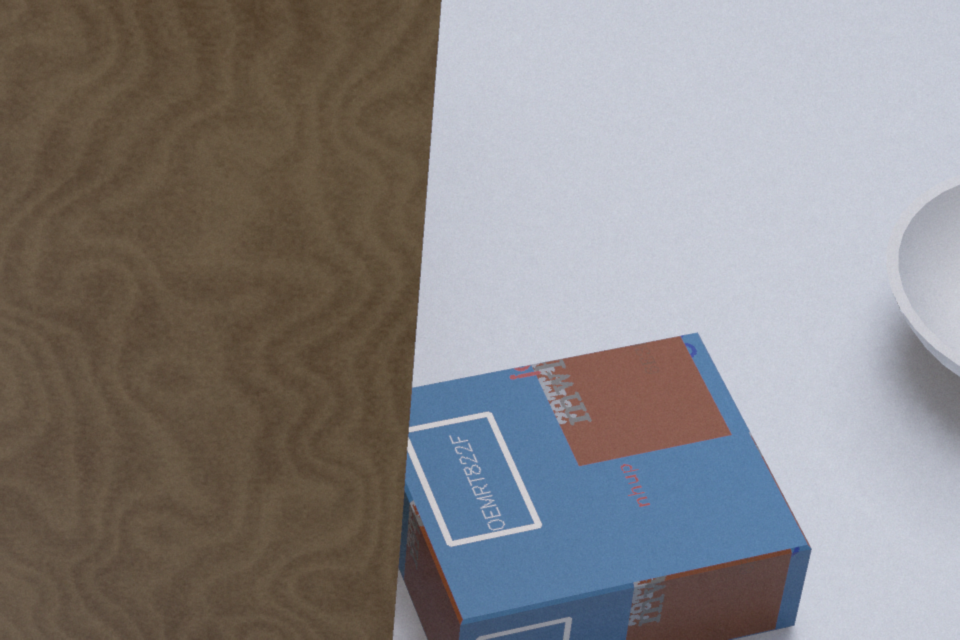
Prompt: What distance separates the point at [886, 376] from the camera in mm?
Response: 751

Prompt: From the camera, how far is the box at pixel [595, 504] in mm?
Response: 675

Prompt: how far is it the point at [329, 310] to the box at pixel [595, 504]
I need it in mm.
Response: 293

